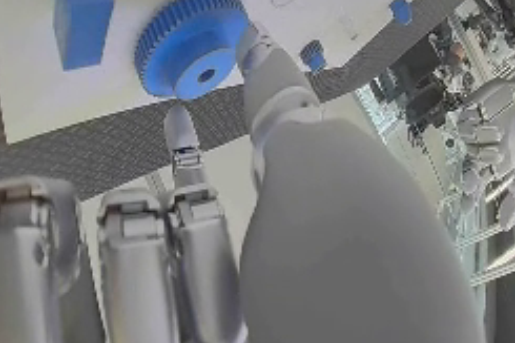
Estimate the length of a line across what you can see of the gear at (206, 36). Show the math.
Physical span ≈ 5.4 cm
Edges: (137, 72), (246, 17)
Apparent span = sqrt((246 - 137)^2 + (72 - 17)^2) = 122 px
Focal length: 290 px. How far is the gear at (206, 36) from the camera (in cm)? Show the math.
Depth = focal length * physical span / apparent span = 290 * 5.4 / 122 = 12.8 cm
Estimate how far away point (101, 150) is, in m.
0.202
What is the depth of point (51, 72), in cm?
10.0
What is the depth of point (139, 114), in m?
0.196
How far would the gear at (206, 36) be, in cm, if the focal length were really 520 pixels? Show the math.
Depth = focal length * physical span / apparent span = 520 * 5.4 / 122 = 23.0 cm
